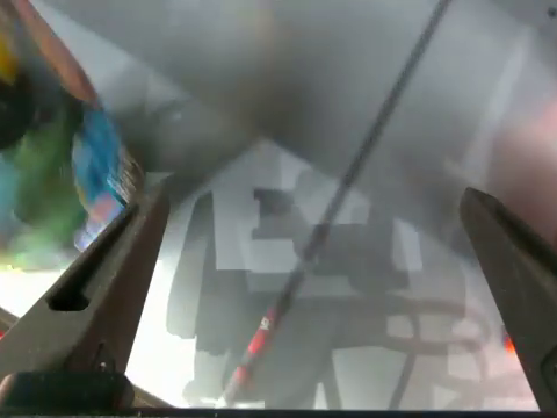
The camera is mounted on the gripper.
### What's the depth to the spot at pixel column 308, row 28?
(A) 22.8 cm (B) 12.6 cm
A

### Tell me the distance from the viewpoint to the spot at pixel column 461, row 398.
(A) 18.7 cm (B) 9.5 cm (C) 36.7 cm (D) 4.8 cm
A

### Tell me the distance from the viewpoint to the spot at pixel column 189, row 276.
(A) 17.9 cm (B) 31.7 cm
A

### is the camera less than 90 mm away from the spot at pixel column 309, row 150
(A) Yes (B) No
B

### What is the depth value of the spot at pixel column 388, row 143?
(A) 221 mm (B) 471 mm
A

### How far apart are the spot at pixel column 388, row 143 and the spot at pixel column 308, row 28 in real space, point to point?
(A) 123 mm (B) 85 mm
B

